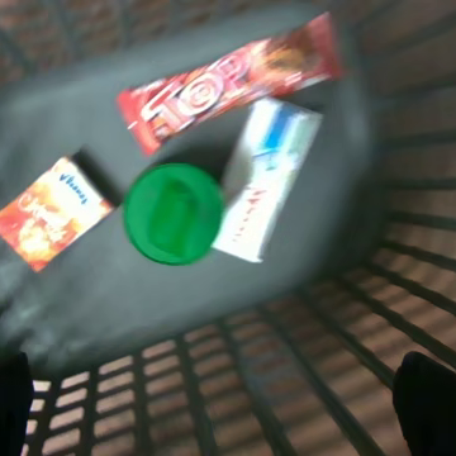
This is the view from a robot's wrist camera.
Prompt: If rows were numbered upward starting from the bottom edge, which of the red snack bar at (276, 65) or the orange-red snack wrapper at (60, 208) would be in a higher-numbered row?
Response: the red snack bar

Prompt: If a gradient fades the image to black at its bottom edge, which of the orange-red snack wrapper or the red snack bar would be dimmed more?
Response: the orange-red snack wrapper

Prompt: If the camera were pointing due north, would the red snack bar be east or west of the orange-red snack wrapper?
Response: east

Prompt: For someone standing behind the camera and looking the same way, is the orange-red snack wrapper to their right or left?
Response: left

